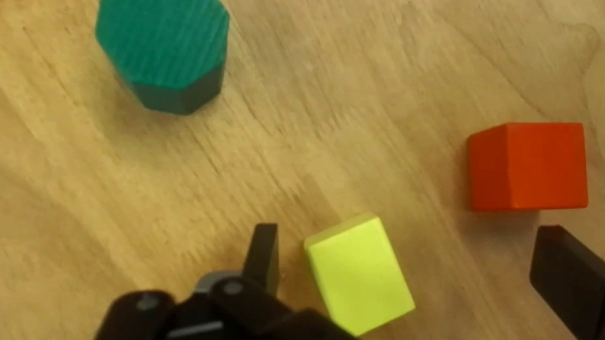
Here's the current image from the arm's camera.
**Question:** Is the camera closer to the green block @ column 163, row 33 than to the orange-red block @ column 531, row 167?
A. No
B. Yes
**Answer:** B.

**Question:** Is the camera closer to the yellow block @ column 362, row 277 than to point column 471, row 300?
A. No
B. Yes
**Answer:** B.

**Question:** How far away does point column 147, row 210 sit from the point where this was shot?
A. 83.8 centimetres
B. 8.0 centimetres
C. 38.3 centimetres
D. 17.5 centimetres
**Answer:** D.

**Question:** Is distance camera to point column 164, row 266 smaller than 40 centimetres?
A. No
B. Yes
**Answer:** B.

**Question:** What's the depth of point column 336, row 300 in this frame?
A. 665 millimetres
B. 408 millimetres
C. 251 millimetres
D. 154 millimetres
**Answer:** D.

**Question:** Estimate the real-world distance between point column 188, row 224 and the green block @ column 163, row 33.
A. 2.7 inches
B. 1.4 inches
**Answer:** A.

